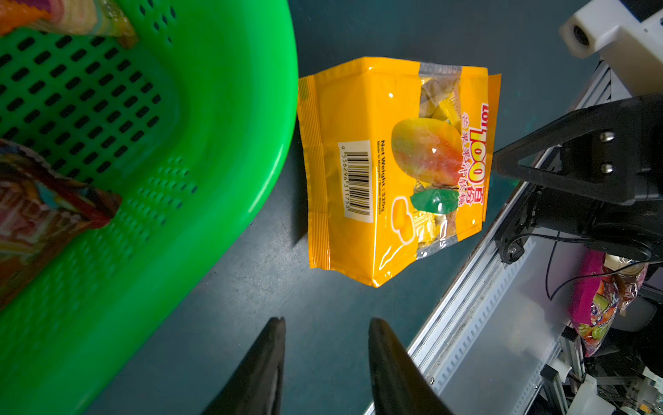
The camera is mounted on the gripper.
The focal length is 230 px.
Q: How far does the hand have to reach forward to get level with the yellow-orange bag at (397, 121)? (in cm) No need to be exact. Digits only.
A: 8
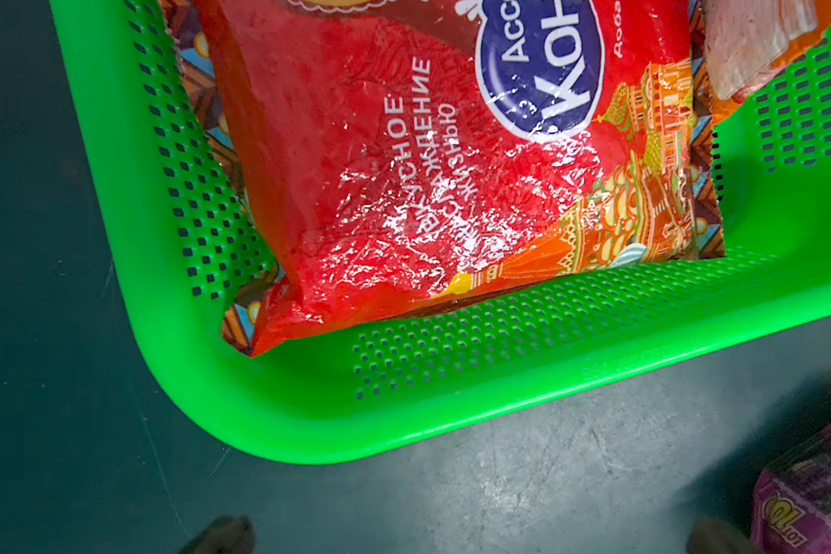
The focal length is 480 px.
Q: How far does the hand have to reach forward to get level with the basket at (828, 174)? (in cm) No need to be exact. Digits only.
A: 21
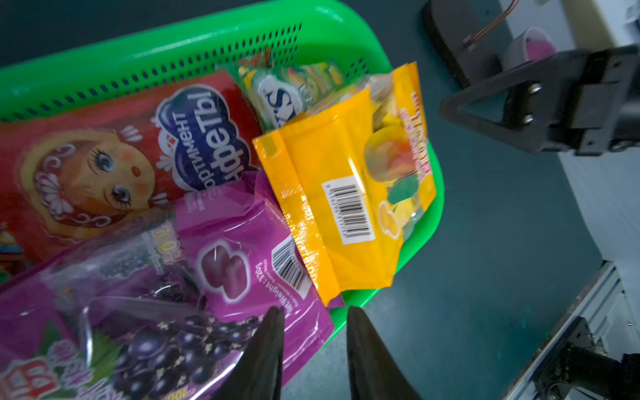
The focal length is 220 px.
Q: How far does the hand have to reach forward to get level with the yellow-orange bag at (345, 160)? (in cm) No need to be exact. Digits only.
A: 8
